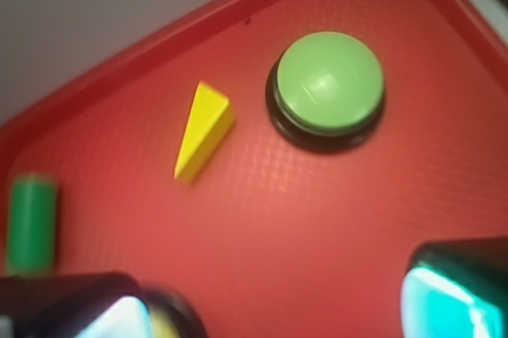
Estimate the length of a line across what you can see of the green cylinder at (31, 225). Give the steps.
Real size ≈ 2.9 cm
Endpoints: (8, 224), (55, 226)
Apparent size = √((55 - 8)² + (226 - 224)²) = 47 px
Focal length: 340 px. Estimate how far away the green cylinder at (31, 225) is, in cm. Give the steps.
Distance = focal length × real size / apparent size = 340 × 2.9 / 47 = 21.0 cm
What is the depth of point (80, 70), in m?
0.246
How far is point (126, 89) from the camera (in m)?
0.257
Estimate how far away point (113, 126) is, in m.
0.251
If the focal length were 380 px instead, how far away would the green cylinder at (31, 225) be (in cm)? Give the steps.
Distance = focal length × real size / apparent size = 380 × 2.9 / 47 = 23.4 cm
